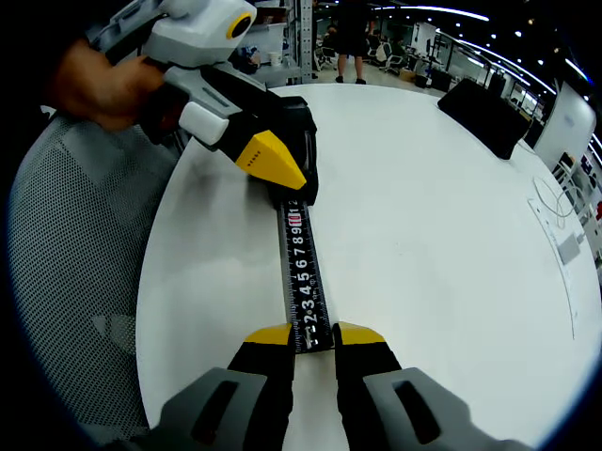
Q1. need width of the tape measure at pixel (304, 291)
Answer in a sentence.
A1. Side to side, the width of the tape measure at pixel (304, 291) is about 22 mm.

